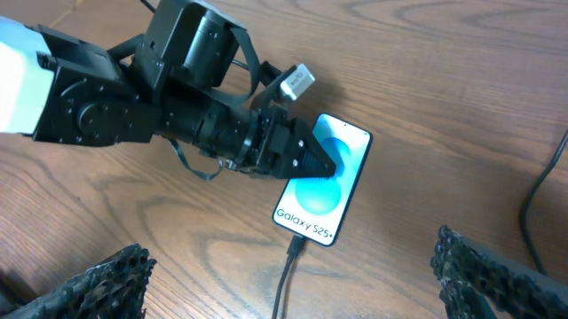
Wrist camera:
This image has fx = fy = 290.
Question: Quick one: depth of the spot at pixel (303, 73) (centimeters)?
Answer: approximately 31.5 cm

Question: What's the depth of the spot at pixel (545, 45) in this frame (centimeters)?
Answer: approximately 39.0 cm

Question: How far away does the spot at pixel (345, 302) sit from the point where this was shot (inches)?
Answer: approximately 11.5 in

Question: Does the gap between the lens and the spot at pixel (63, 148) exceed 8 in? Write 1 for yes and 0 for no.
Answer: 1

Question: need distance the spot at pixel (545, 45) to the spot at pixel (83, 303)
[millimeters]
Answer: approximately 552 mm

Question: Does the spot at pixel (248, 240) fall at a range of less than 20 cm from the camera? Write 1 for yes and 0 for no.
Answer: 0

